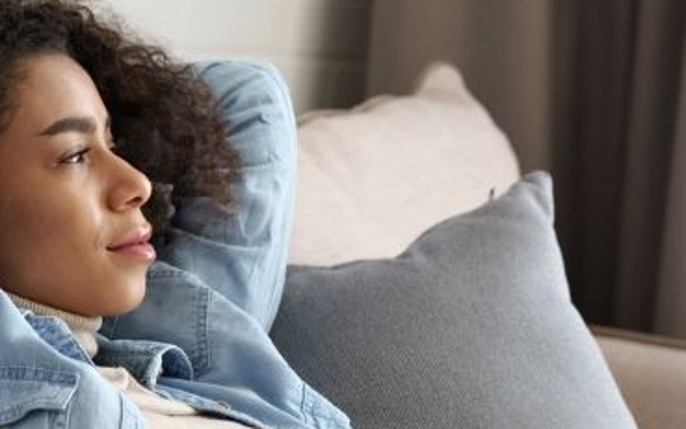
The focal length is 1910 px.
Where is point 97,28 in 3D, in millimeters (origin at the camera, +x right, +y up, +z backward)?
(-225, 170, -1763)

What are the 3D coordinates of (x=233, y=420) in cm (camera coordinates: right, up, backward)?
(-9, -17, -156)

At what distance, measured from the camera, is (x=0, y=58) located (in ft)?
5.30

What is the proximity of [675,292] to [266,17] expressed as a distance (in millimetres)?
681

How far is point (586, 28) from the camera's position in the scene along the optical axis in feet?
9.48

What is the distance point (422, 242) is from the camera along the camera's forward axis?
6.21 ft

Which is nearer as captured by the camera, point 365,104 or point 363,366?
point 363,366

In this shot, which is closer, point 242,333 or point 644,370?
point 242,333

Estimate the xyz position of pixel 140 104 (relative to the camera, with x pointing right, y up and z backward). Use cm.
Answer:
(-19, 10, -177)

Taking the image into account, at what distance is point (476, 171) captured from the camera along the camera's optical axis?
7.59 feet

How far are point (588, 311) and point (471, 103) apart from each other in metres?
0.55

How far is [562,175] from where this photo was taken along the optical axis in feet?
9.55

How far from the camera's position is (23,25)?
65.4 inches

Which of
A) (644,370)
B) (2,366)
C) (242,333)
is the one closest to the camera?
(2,366)

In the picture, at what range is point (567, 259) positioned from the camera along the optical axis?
2.91m

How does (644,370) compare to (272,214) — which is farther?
(644,370)

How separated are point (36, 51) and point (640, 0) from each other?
1.34 m

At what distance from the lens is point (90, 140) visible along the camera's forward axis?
1621 millimetres

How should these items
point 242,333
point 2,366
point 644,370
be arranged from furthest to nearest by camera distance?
point 644,370 → point 242,333 → point 2,366

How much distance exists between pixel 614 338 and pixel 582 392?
1.45 ft

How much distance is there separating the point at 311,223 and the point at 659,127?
3.04ft

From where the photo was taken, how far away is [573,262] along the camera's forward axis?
2.90 metres

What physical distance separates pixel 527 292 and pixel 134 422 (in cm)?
58
